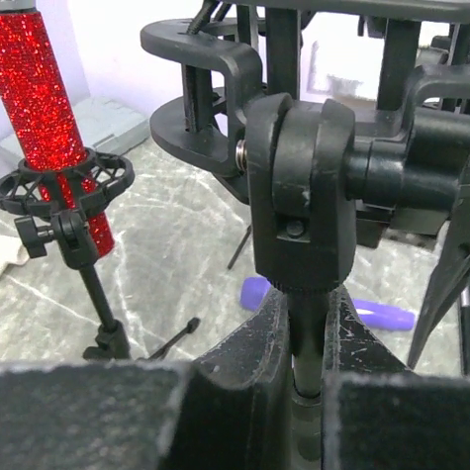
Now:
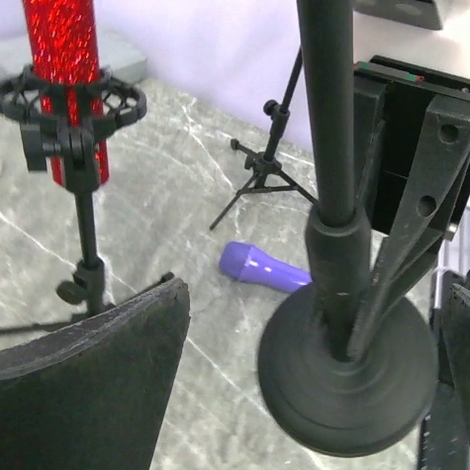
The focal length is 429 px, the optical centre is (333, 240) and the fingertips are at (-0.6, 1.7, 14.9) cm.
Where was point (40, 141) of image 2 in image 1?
[34, 230]
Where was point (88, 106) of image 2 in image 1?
[79, 185]
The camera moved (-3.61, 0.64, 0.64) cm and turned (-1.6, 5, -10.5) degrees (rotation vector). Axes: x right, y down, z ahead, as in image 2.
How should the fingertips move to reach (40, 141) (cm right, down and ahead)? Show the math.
Match in image 1: (34, 230)
Lens distortion: small
With the camera's turn undone = (34, 230) rotated by (1.6, -5, 10.5) degrees = (-18, 155)
Parallax in x = -18 - 40 = -58 px
Pixels from centre = -18 - 333 = -351 px
Depth = (focal length * move right - pixels from centre * move ahead) / parallax = (429 * (-3.61) - (-351) * 0.64) / (-58) = (-1548.69 - (-224.64)) / (-58) = -1324.05 / (-58) = 22.8 cm
Right of the camera: about -15.8 cm
Down from the camera: about -5.3 cm
Offset = (right, down, depth) - fingertips = (-15.8, -5.3, 22.8) - (-0.6, 1.7, 14.9) = (-15.2, -7.0, 7.9) cm
Between the fingers? no
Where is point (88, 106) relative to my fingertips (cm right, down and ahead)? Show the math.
Match in image 1: (79, 185)
Lens distortion: small
With the camera's turn undone = (79, 185) rotated by (1.6, -5, 10.5) degrees = (41, 117)
Parallax in x = 41 - 88 = -47 px
Pixels from centre = 41 - 333 = -292 px
Depth = (focal length * move right - pixels from centre * move ahead) / parallax = (429 * (-3.61) - (-292) * 0.64) / (-47) = (-1548.69 - (-186.88)) / (-47) = -1361.81 / (-47) = 29.0 cm
Right of the camera: about -16.8 cm
Down from the camera: about -9.1 cm
Offset = (right, down, depth) - fingertips = (-16.8, -9.1, 29.0) - (-0.6, 1.7, 14.9) = (-16.2, -10.8, 14.1) cm
Between the fingers? no
